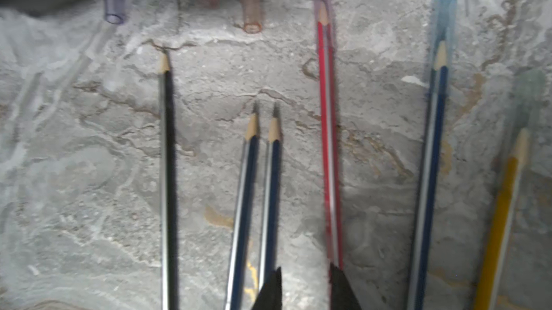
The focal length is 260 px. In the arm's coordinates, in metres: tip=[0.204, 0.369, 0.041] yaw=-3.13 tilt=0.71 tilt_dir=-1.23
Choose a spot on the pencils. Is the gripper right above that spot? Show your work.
Pencils: pixel (329, 151)
Spot straight below the gripper: (328, 265)
Error right in the image ≈ 0.003 m
Error up in the image ≈ 0.050 m
Image right, in the arm's axes = (cos(yaw), sin(yaw)) = (cos(-3.13), sin(-3.13)) = (-1.000, -0.012)
Image up, in the arm's axes = (-sin(yaw), cos(yaw)) = (0.012, -1.000)
Move = error right × image right + error up × image up = 0.003 × (-1.000, -0.012) + 0.050 × (0.012, -1.000) = (-0.002, -0.050) m
New position = tip + move = (0.204, 0.369) + (-0.002, -0.050) = (0.202, 0.319) m
Distance to move = √((-0.002)² + (-0.050)²) = 0.050 m
Lined up (within 0.02 m)? 0.050 ≥ 0.02, so no
